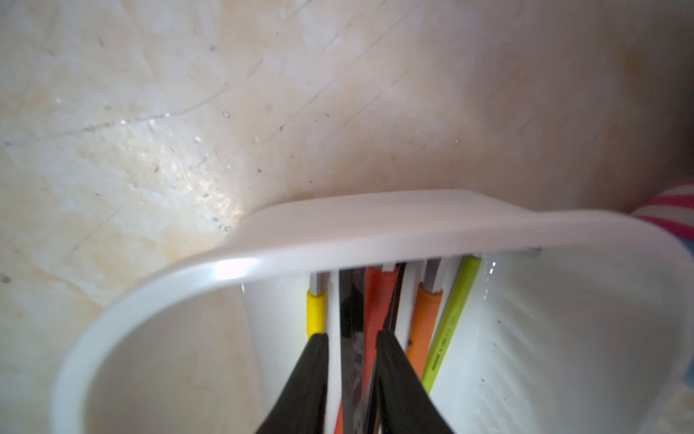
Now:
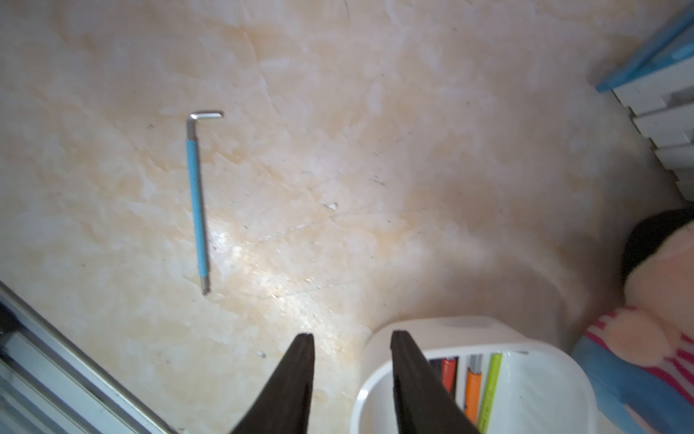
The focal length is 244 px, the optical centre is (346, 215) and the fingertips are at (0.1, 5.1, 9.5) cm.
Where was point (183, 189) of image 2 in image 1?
out of view
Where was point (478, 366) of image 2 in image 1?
[438, 279]
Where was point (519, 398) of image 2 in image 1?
[496, 322]
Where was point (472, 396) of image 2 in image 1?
[423, 325]
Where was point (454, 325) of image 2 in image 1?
[401, 202]
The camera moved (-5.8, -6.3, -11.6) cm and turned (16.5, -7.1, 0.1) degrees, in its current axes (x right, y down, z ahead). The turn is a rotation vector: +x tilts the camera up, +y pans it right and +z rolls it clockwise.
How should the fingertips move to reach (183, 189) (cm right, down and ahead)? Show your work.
In image 1: out of view, so can't triangulate
Estimated depth ≈ 21.5 cm
Right of the camera = (x - centre x) * depth / focal length = (183 - 346) * 21.5 / 244 = -14.4 cm
Down from the camera = (y - centre y) * depth / focal length = (189 - 215) * 21.5 / 244 = -2.3 cm
Offset = (right, down, depth) - fingertips = (-14.4, -2.3, 21.5) - (0.1, 5.1, 9.5) = (-14.5, -7.4, 12.0) cm
Between the fingers? no
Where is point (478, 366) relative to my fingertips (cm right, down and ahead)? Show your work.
In image 1: (438, 279)
Lens distortion: small, but non-square pixels can throw off triangulation
Estimated depth ≈ 21.7 cm
Right of the camera ≈ 11.8 cm
Down from the camera ≈ 12.6 cm
Offset = (right, down, depth) - fingertips = (11.8, 12.6, 21.7) - (0.1, 5.1, 9.5) = (11.7, 7.5, 12.2) cm
Between the fingers? no
